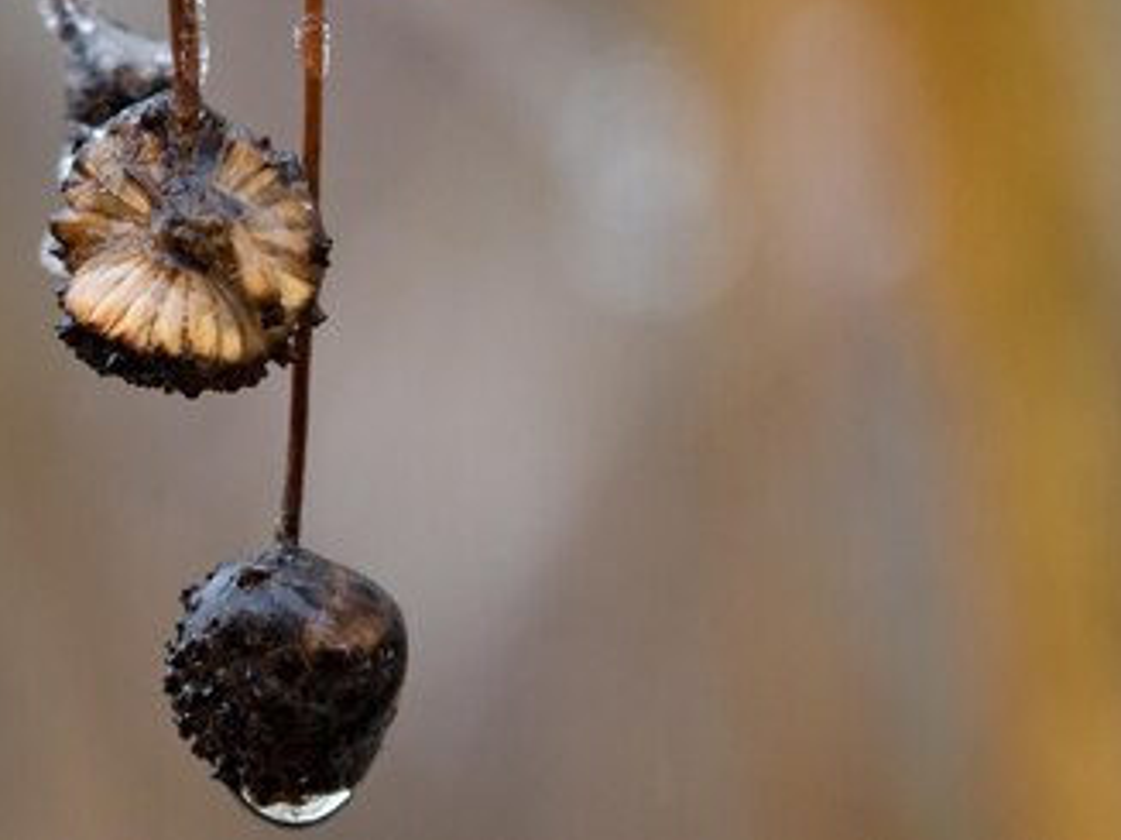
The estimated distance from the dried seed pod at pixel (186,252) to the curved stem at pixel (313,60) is 1.3 centimetres.
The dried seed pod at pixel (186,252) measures 1.3 centimetres across.
